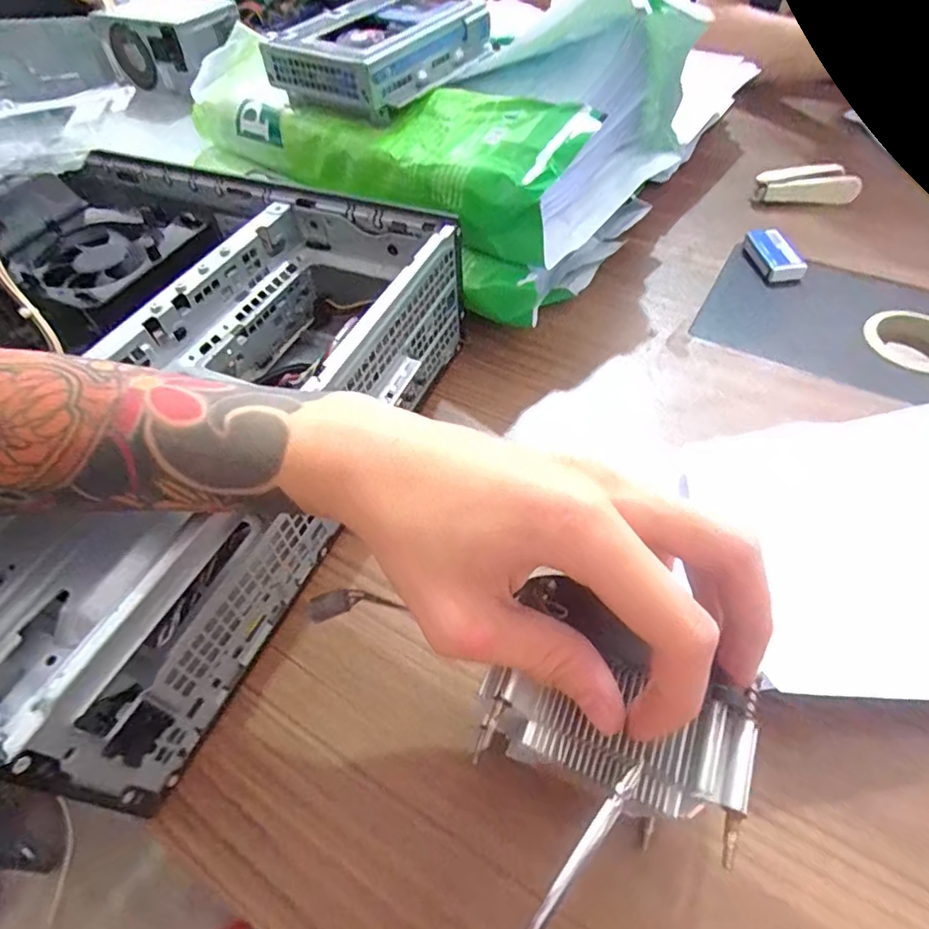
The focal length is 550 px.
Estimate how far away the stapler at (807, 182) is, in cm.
54.5
